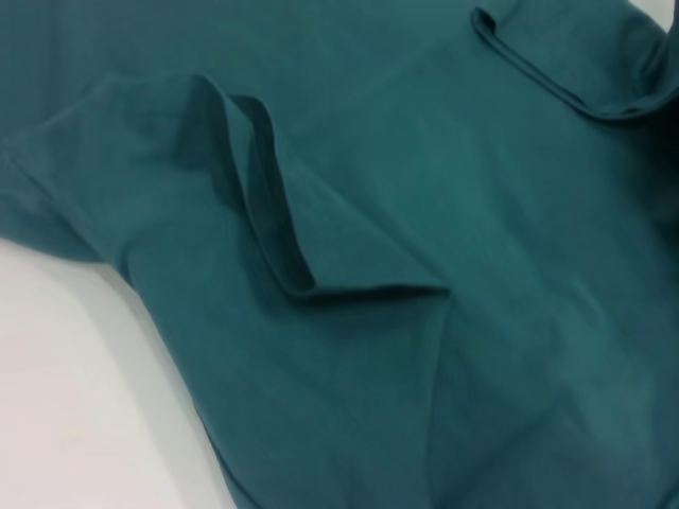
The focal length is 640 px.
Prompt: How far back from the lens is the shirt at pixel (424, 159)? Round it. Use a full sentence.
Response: The shirt at pixel (424, 159) appears at a camera distance of 33 cm.

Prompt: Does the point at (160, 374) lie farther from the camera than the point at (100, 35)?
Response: no

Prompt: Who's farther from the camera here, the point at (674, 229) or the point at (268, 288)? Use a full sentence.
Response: Between the point at (674, 229) and the point at (268, 288), the one lying at greater depth is the point at (674, 229).

